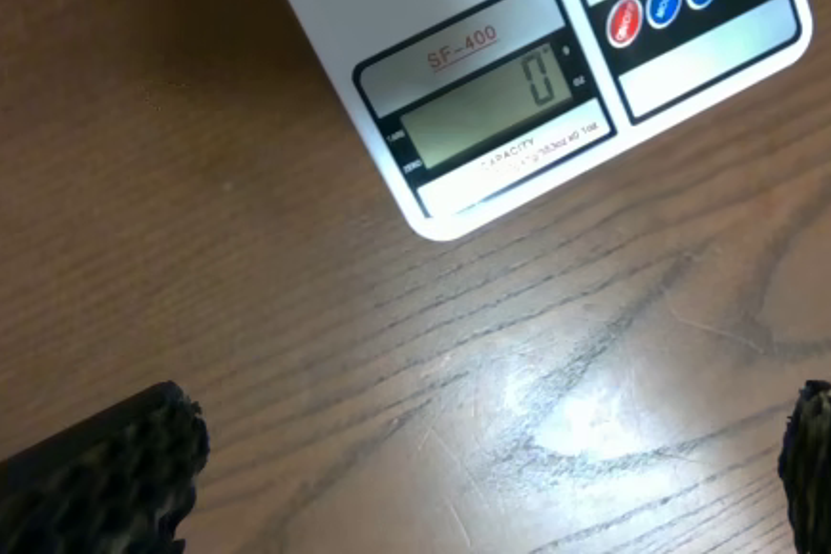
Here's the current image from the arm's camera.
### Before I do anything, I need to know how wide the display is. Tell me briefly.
Roughly 18 mm.

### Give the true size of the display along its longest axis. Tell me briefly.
52 mm.

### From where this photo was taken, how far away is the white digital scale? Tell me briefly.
I'd estimate 189 mm.

